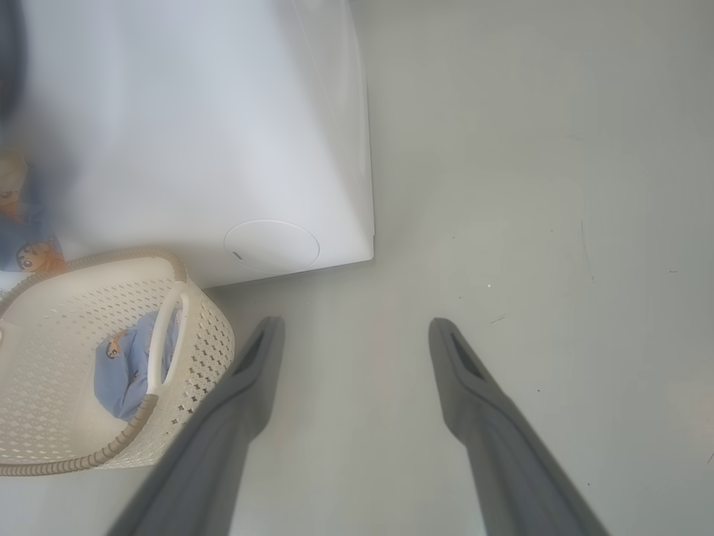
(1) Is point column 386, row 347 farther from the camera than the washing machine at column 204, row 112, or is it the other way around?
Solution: point column 386, row 347
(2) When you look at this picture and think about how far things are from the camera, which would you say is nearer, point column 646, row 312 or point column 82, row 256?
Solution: point column 646, row 312
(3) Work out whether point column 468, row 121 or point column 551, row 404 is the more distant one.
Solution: point column 468, row 121
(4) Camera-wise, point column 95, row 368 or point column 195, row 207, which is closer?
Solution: point column 195, row 207
